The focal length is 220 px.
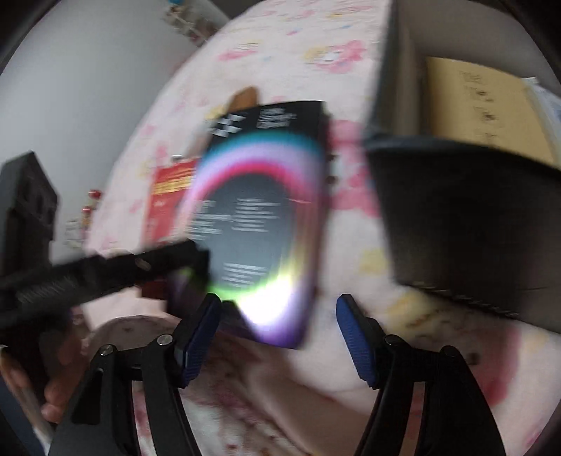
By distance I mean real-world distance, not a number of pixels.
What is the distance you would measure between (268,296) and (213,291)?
0.038 metres

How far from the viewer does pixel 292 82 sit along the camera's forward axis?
20.6 centimetres

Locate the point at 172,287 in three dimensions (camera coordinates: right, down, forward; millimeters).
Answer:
(-76, 34, 142)

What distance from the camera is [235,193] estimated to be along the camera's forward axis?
0.479 ft

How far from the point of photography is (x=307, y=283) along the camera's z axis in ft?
0.381

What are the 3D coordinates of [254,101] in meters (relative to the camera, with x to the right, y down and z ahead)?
(-0.028, -0.168, 0.224)

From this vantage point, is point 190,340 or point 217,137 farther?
point 217,137

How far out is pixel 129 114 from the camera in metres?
1.323

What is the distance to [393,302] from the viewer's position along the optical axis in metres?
0.098

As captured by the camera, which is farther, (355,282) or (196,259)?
(196,259)

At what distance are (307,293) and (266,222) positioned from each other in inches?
1.93

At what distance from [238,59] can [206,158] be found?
0.886 feet

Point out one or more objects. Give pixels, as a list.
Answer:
- container (456, 218)

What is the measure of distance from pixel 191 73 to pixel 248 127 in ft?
1.798

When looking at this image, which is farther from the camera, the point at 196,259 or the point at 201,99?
the point at 201,99

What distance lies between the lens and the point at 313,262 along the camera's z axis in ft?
0.394

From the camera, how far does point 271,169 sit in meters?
0.141

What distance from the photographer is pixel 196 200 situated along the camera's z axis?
159 mm
